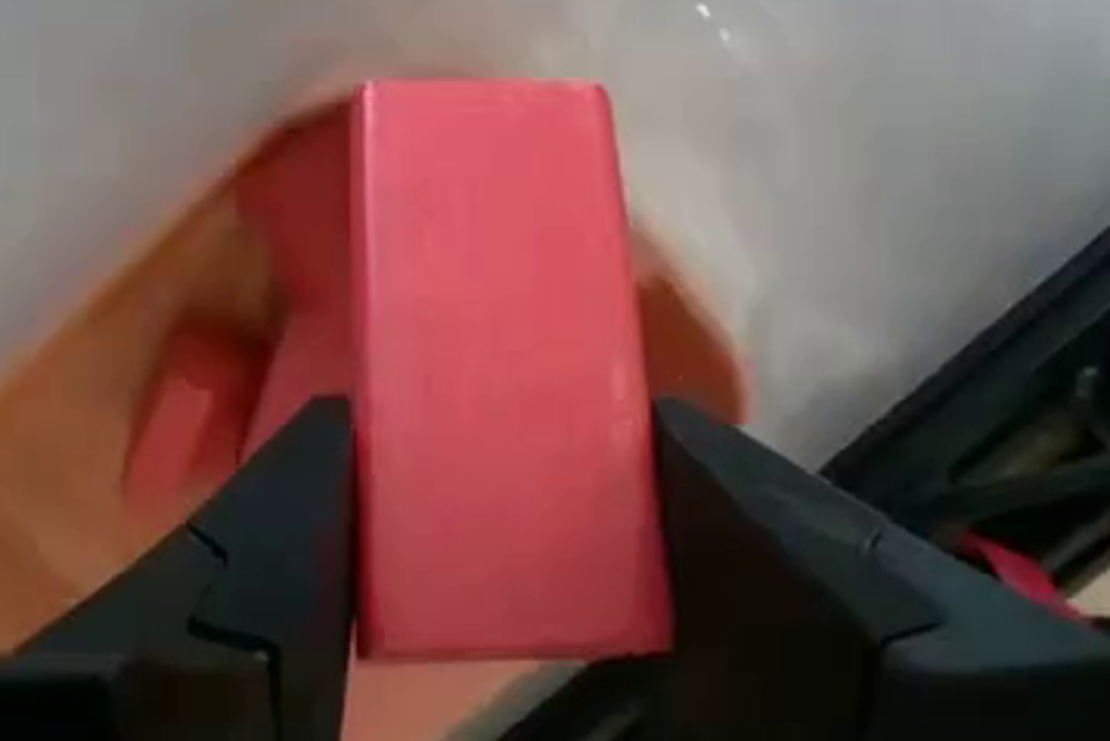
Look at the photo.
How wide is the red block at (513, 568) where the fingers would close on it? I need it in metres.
I'd estimate 0.029 m.
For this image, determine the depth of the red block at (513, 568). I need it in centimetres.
9.5 cm from the camera.
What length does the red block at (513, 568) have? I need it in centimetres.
About 6.2 cm, I think.
